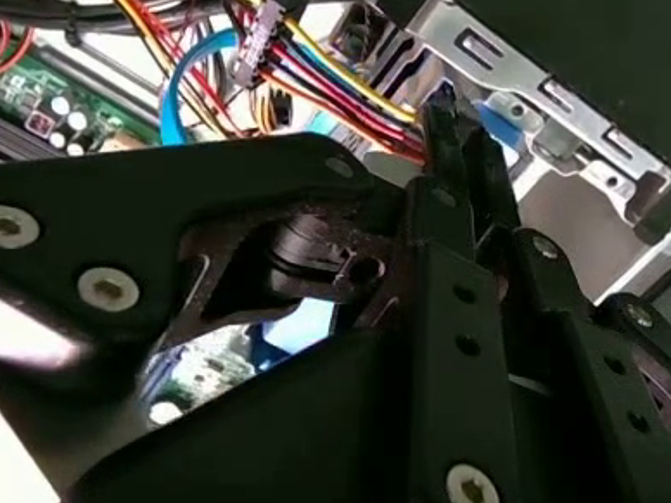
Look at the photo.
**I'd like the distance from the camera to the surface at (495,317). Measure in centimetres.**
Around 9.1 centimetres

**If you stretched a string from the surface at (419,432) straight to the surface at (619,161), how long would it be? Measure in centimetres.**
Around 12.8 centimetres

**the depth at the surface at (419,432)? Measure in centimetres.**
Around 6.8 centimetres

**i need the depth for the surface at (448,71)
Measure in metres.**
Around 0.188 metres

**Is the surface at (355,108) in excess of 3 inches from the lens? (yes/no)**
Yes

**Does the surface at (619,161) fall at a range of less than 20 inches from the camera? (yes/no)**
Yes

